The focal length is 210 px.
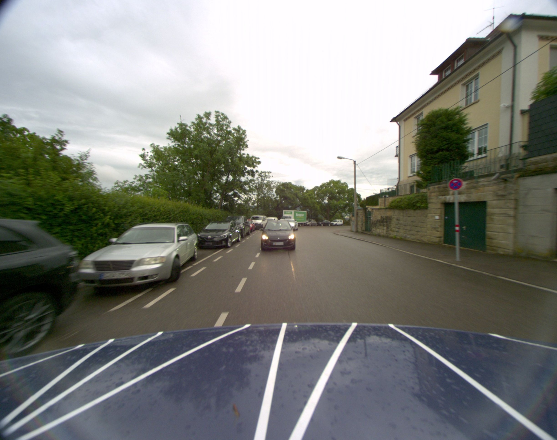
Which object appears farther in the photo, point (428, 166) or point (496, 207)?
point (428, 166)

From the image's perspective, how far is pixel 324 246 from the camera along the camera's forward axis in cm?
1176

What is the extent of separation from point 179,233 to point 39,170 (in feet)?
18.0

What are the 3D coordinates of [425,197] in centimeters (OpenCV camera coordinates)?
(854, -131, 1178)

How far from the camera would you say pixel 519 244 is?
7.01 metres

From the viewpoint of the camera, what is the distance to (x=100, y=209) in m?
7.94

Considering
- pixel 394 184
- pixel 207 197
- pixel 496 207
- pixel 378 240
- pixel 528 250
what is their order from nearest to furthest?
pixel 528 250 < pixel 496 207 < pixel 378 240 < pixel 394 184 < pixel 207 197

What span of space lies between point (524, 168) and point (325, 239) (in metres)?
10.5

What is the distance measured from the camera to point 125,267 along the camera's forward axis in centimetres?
435

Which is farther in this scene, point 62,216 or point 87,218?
point 87,218

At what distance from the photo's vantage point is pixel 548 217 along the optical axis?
6.23 metres

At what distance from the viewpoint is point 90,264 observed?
4429mm

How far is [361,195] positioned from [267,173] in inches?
1319

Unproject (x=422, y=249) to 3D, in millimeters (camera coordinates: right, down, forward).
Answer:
(7182, 1485, 10103)

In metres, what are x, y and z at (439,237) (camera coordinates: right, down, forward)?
(8.47, 0.92, 10.58)

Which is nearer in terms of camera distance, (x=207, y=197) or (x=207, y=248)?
(x=207, y=248)

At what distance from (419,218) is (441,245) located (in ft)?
7.18

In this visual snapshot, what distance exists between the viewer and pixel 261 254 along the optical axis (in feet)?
31.9

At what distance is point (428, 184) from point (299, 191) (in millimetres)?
39268

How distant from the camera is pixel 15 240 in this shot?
8.90ft

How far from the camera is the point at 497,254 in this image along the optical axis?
25.3 ft

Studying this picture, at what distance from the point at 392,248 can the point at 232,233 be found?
8967mm

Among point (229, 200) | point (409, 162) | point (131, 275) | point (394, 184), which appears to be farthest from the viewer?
point (229, 200)
